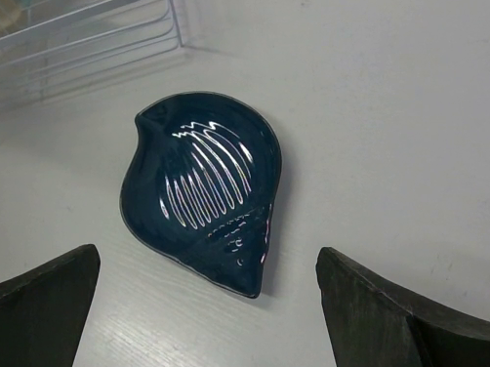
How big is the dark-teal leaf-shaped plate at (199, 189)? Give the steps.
Physical size ≈ 16.5 cm
Opposite edges: (186, 266), (218, 95)
Apparent size = √((218 - 186)² + (266 - 95)²) = 174 px
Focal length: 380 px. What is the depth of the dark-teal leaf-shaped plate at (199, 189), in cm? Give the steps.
Distance from the camera = focal length · physical size / apparent size = 380 · 16.5 / 174 = 36.0 cm
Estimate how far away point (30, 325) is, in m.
0.10
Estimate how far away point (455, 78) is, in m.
0.35
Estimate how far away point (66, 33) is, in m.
0.49
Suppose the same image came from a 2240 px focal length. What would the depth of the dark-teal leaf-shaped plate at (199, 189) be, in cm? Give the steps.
Distance from the camera = focal length · physical size / apparent size = 2240 · 16.5 / 174 = 212.4 cm
